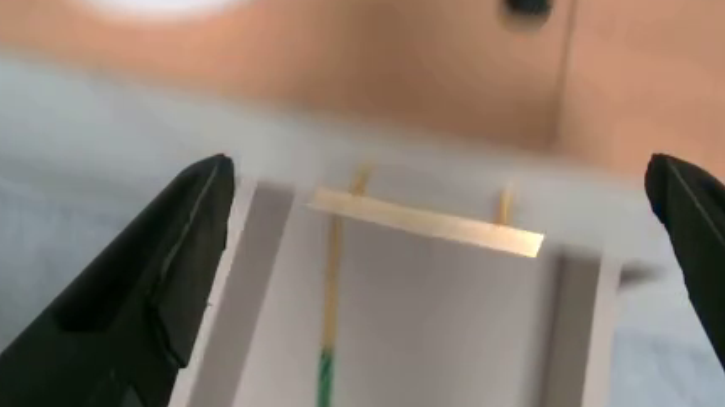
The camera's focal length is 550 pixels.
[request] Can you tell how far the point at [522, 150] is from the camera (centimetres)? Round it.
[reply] ~20 cm
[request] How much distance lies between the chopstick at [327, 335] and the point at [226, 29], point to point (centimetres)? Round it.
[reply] ~43 cm
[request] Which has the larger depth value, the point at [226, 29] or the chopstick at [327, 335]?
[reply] The chopstick at [327, 335]
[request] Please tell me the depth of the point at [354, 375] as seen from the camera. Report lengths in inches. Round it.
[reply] ~23 in
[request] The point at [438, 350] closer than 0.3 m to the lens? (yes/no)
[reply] No
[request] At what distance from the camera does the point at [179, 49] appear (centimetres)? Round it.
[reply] ~22 cm
